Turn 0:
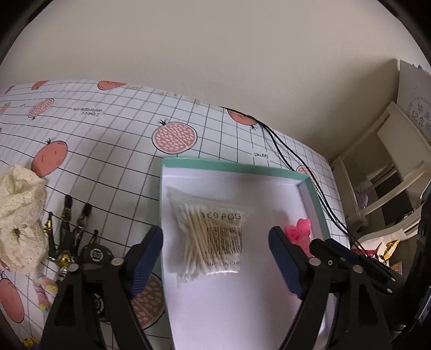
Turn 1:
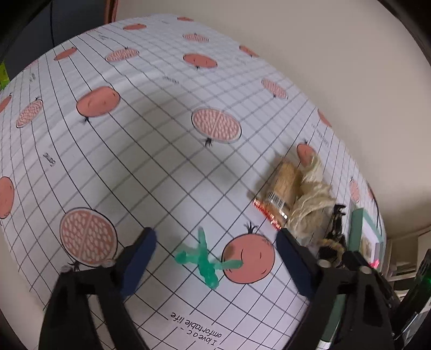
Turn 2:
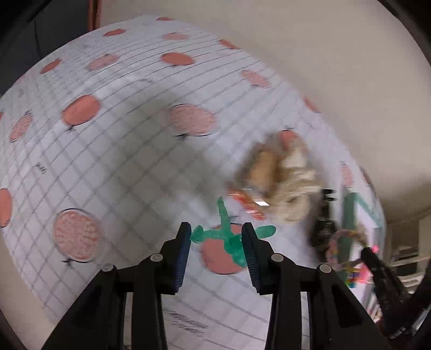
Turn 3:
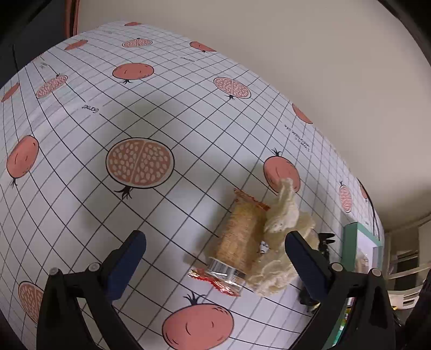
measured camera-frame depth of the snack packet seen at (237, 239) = 137 mm
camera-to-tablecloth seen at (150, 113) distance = 184 mm
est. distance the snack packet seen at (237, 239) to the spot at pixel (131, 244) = 88 mm
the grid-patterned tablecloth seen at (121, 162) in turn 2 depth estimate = 171 mm
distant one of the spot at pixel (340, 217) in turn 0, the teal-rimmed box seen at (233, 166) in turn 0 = the spot at pixel (340, 217) in turn 0
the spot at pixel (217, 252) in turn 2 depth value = 174 mm
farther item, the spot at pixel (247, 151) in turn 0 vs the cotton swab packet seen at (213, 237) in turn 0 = the spot at pixel (247, 151) in turn 0
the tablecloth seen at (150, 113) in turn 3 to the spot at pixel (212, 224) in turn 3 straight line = 152 mm
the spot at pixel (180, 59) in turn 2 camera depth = 266 mm
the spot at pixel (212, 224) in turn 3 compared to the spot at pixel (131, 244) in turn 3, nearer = the spot at pixel (131, 244) in turn 3
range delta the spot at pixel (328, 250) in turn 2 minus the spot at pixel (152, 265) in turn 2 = 130 mm
